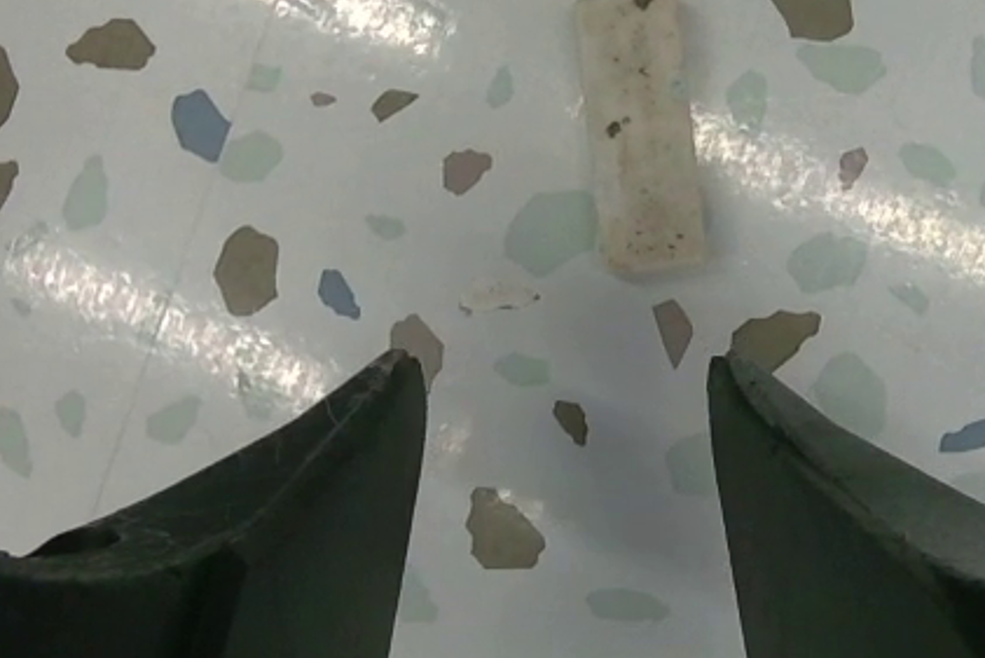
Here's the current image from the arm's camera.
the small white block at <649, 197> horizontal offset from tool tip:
right 0.016 meters
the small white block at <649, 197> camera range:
0.177 meters
